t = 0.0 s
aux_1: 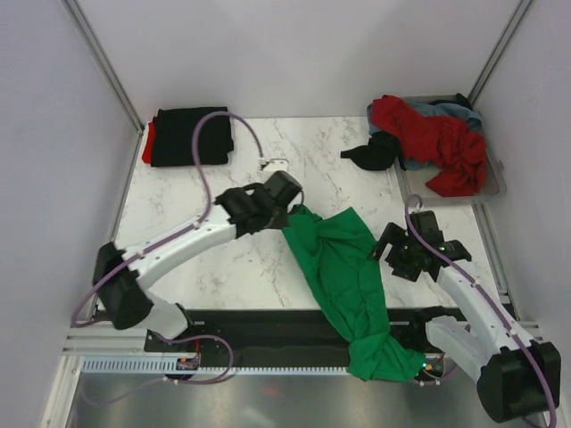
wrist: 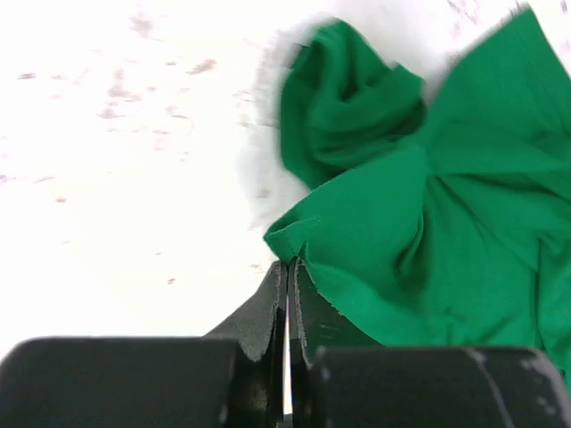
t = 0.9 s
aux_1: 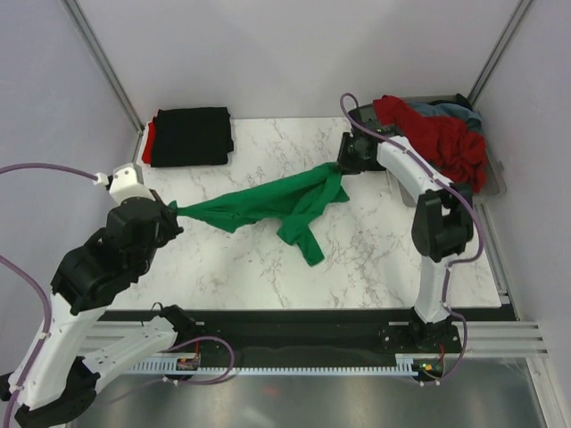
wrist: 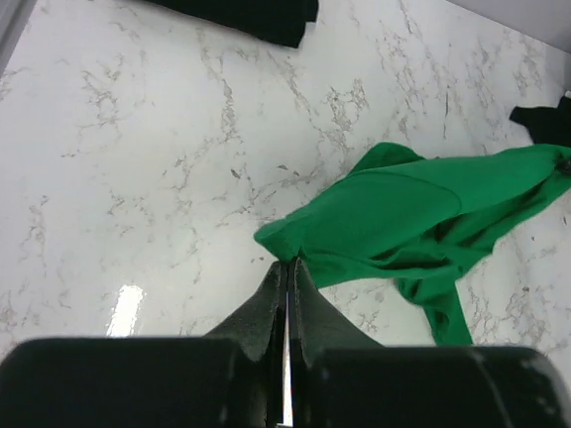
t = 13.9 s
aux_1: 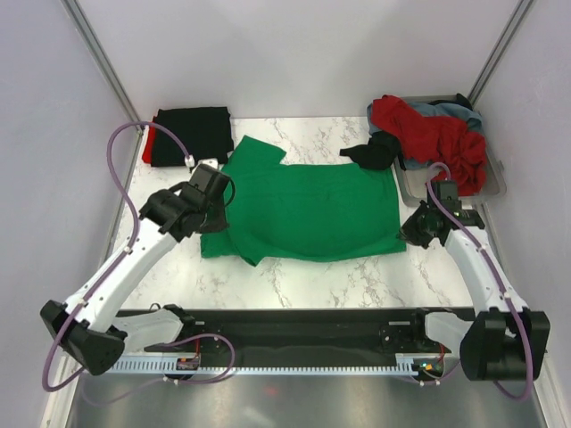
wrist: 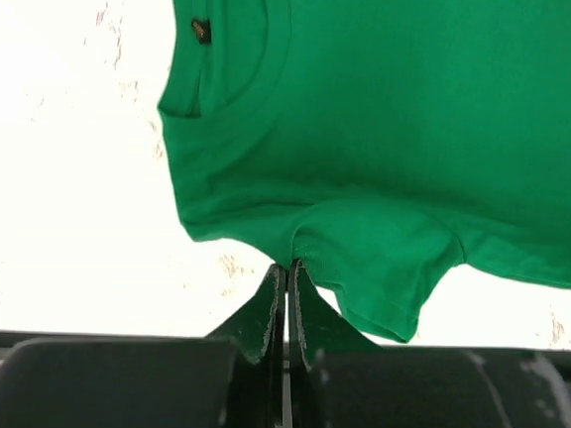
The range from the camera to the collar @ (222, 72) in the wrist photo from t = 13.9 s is thirty-one centimetres.
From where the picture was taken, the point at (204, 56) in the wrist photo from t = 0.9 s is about fifty-three centimetres away.
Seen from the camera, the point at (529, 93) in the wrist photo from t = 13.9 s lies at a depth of thirty-three centimetres.
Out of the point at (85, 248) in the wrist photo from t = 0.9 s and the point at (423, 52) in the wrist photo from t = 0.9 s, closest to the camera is the point at (85, 248) in the wrist photo from t = 0.9 s.
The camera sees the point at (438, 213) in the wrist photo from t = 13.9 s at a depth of thirty-four centimetres.
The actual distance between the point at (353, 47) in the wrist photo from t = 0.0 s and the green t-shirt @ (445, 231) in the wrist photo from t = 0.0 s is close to sixteen centimetres.
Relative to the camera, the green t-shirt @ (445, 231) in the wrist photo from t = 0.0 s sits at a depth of thirty-two centimetres.
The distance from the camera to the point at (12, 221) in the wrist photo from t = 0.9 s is forty-two centimetres.
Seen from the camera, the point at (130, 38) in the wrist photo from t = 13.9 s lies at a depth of thirty-one centimetres.
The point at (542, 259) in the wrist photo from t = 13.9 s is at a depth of thirty-five centimetres.
